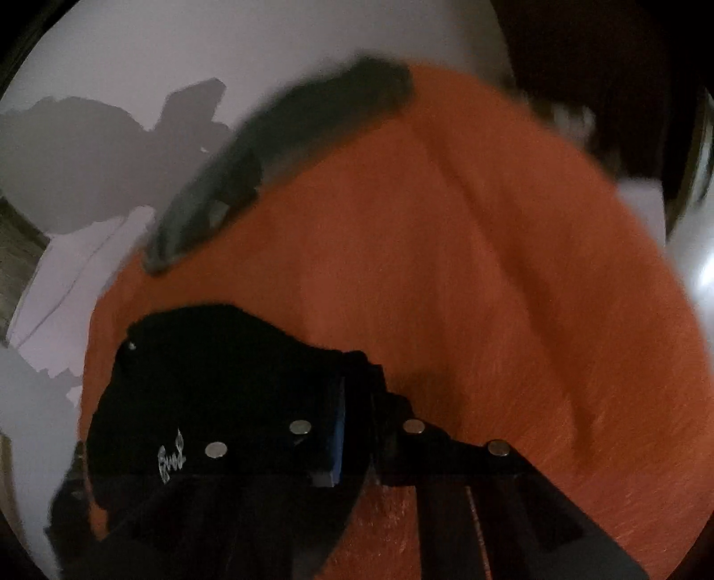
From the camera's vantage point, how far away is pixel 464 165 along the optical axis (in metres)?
0.213

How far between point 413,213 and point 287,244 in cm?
13.2

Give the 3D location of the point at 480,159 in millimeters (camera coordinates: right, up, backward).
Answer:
(112, 130, -208)

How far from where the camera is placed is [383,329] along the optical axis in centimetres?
18.0

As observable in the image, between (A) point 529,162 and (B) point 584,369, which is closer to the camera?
(B) point 584,369

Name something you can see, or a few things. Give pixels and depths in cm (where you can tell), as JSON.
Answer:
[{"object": "orange blanket", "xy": [490, 290], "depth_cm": 15.6}, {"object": "white logo", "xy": [175, 459]}, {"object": "pale wall", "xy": [179, 54]}]

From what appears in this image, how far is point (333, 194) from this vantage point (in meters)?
0.274

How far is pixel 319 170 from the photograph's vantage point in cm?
31.3

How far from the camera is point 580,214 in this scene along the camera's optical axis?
142 millimetres

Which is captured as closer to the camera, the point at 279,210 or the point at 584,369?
the point at 584,369

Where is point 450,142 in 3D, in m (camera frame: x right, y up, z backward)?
(0.096, 0.163, -0.236)

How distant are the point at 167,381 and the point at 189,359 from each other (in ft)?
0.135

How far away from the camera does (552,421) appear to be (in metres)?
0.106

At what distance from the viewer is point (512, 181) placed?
182 millimetres

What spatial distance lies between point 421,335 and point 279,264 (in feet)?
0.533

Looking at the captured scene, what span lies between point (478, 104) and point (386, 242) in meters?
0.242

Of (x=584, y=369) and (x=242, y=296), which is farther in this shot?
(x=242, y=296)

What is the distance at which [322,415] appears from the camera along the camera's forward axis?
8.7 centimetres
